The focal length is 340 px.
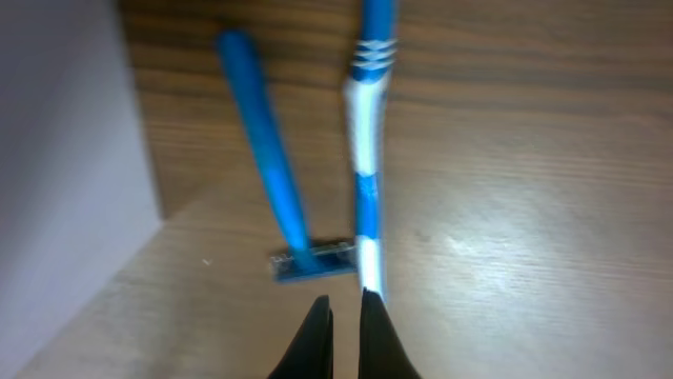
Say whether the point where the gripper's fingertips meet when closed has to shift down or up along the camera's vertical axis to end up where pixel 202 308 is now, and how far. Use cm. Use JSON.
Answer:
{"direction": "down", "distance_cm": 3.5}

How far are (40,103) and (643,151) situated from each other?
0.729 feet

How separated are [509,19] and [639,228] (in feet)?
0.383

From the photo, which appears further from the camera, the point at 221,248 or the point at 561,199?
the point at 221,248

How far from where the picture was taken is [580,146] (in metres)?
0.143

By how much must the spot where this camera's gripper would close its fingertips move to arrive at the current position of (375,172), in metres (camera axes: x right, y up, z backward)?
(0.019, 0.042, -0.057)

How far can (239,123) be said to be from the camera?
0.148m

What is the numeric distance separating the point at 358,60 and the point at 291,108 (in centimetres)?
3.4

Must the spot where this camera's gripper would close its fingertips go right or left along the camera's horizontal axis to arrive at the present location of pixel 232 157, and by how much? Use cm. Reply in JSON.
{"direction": "left", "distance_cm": 4.6}

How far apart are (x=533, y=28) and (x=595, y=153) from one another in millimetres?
60

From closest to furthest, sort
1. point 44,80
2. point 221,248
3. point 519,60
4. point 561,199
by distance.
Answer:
1. point 44,80
2. point 519,60
3. point 561,199
4. point 221,248

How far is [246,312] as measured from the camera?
19.6cm

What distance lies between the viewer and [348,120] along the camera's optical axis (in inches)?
5.69

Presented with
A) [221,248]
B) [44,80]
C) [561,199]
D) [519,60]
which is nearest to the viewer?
[44,80]

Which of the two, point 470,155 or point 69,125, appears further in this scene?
point 470,155

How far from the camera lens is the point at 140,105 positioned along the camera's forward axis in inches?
5.80

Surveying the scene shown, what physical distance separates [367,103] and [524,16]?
65 mm

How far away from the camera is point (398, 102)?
140 millimetres

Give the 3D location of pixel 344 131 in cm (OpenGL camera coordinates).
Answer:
(0.5, 2.5, -14.7)

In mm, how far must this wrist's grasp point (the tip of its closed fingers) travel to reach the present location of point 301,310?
105

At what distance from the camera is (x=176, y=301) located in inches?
7.74

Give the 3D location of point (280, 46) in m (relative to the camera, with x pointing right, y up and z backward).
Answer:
(-0.021, 0.056, -0.134)

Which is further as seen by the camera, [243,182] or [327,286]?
[327,286]

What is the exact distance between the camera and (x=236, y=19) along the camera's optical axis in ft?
0.428

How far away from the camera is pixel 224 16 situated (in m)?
0.130

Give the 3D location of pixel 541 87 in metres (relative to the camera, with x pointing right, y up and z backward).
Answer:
(0.082, 0.040, -0.134)

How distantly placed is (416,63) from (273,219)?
0.096 metres
